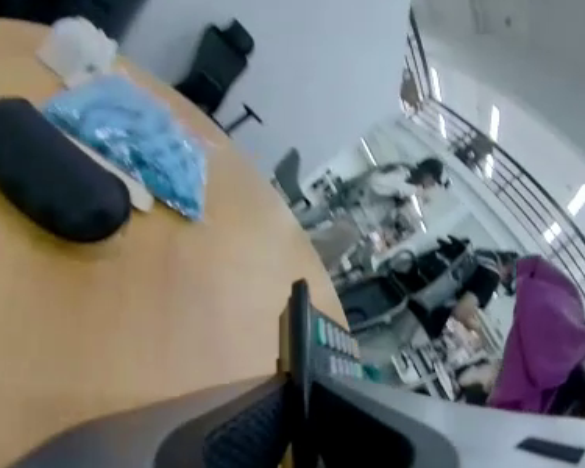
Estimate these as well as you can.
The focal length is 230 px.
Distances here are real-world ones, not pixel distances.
Prompt: How far is pixel (x=153, y=326) from pixel (x=253, y=74)?
Response: 2.25m.

Prompt: What's the range from the camera to pixel (x=421, y=144)?
Response: 4.07m.

Prompt: depth of pixel (x=241, y=175)
Response: 0.63m.

Prompt: How far is pixel (x=237, y=56) away from pixel (x=421, y=144)?
Response: 3.79m.

Prompt: Could you check which is nearer to the camera, pixel (x=136, y=74) or pixel (x=153, y=326)?
Response: Pixel (x=153, y=326).

Prompt: What's the depth to pixel (x=237, y=56)?
Response: 1.64m.

Prompt: From where this photo was taken, how far away is pixel (x=253, y=74)?
Response: 1.87m.

